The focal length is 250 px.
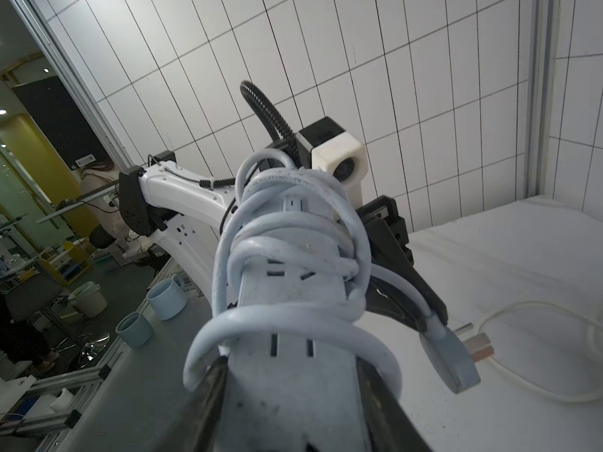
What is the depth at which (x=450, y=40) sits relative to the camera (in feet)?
1.864

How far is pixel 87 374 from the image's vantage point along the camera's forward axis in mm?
658

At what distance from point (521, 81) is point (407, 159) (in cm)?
27.5

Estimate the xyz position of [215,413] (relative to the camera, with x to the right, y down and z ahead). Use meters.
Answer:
(-0.023, 0.046, 0.066)

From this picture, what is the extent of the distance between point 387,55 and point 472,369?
0.615m

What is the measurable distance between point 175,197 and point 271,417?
38.5cm

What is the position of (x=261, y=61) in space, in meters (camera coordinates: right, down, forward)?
(-0.094, -0.354, 0.579)

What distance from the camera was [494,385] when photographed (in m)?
0.387

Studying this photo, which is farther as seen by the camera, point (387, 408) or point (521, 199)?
point (521, 199)

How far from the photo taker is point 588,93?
52.0 cm

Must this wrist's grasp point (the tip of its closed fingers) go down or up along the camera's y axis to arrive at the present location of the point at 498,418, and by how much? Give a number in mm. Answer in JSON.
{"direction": "down", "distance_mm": 192}

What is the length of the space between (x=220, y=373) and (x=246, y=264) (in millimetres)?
39

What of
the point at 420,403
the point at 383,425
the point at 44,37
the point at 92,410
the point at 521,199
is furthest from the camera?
the point at 521,199

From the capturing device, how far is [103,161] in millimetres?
826

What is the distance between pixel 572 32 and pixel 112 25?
94.9cm

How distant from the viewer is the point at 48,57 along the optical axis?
542 millimetres

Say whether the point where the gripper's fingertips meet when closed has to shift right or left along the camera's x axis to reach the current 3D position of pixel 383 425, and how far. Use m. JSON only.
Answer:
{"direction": "right", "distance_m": 0.024}

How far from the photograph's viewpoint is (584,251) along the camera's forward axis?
52.3 centimetres

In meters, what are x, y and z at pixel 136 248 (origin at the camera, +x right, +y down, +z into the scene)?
(-0.889, 0.110, 1.320)

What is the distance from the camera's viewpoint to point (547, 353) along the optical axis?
401mm

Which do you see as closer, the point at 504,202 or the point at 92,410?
the point at 92,410

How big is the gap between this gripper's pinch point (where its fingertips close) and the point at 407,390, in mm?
413

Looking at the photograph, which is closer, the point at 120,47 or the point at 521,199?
the point at 120,47

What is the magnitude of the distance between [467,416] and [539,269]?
329 mm

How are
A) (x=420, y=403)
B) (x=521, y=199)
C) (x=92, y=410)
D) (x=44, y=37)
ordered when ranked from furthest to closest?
(x=521, y=199) > (x=92, y=410) > (x=44, y=37) > (x=420, y=403)

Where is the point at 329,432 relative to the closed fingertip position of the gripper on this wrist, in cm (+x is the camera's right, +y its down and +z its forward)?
(1.1, 0.0, -2.8)

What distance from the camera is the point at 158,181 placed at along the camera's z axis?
385mm
